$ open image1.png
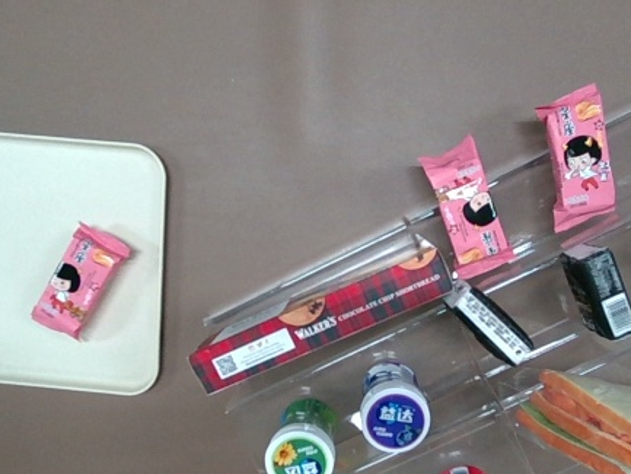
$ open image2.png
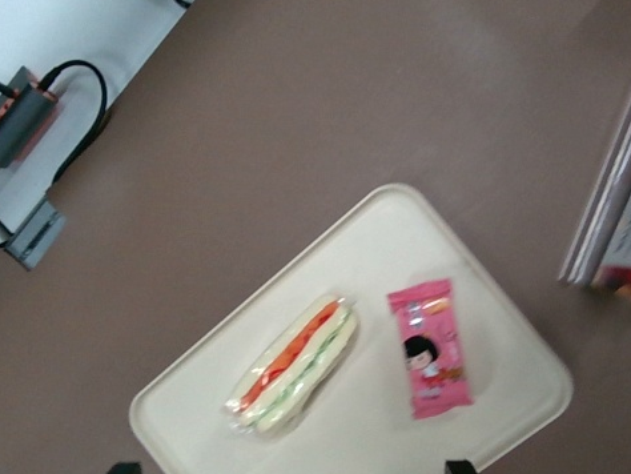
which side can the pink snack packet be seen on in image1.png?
left
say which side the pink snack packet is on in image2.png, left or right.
right
